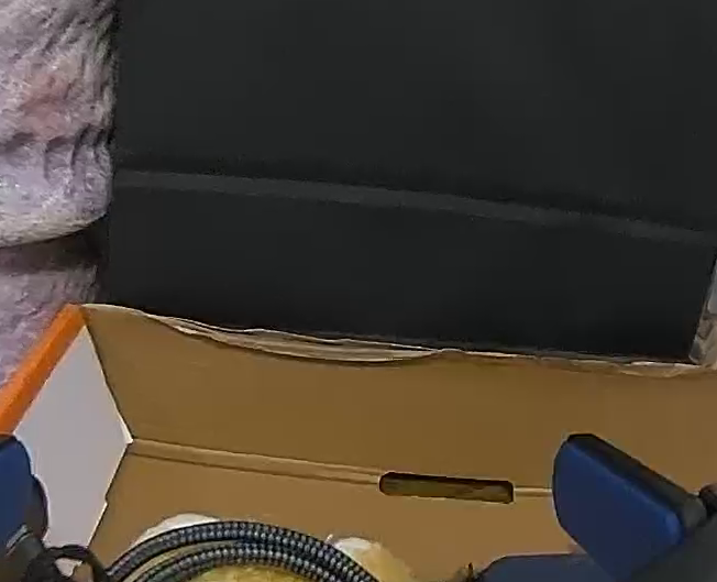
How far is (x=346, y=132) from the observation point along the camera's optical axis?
0.308 meters

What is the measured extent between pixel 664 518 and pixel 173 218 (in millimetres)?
249

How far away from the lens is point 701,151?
309 millimetres

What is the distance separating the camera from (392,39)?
0.966ft

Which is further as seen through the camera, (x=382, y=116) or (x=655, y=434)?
(x=655, y=434)

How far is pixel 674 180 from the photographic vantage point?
31.4 cm

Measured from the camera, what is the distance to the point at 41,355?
277 mm

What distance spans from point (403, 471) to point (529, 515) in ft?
0.192

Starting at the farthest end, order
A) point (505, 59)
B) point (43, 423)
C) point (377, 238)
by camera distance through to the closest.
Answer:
point (377, 238)
point (505, 59)
point (43, 423)

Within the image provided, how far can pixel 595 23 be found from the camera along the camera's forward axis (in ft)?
0.953

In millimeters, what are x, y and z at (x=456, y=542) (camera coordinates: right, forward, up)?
(41, 322, -102)

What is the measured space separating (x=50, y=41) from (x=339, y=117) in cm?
11.5

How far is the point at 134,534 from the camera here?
0.302m

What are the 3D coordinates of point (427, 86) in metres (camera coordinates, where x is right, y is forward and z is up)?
(0.026, 0.302, 0.077)

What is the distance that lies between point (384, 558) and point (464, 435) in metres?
0.115

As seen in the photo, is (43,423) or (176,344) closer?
(43,423)

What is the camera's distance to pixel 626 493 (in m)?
0.115

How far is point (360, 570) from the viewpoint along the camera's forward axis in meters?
0.217

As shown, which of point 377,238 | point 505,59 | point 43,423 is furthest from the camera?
point 377,238

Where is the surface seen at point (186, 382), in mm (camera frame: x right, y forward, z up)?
(-71, 333, -38)

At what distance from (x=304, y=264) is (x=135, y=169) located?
3.00 inches

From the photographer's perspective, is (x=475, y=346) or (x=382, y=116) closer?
(x=382, y=116)

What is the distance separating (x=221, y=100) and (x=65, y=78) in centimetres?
6.3
